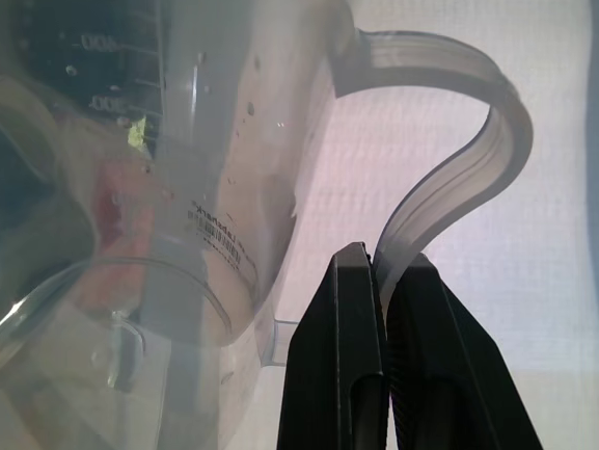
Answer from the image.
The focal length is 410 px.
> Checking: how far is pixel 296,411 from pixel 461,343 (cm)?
roughly 2.8 cm
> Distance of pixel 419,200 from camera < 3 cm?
no
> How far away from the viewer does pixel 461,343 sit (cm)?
roughly 6.6 cm
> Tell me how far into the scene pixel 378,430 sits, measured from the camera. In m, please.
roughly 0.062 m
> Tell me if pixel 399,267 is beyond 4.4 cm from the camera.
yes
